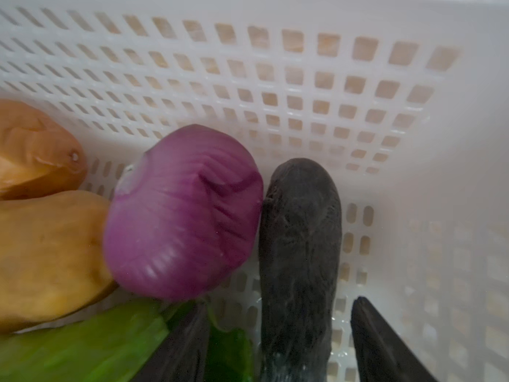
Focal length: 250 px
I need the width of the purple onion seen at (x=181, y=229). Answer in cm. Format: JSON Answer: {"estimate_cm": 6}
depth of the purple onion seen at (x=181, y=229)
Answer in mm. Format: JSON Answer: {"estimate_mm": 86}
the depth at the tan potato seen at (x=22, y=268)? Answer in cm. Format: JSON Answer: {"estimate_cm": 10}
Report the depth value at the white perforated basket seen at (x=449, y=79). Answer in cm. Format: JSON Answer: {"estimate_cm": 8}
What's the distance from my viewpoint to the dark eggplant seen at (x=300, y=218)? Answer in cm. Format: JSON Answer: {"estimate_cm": 11}
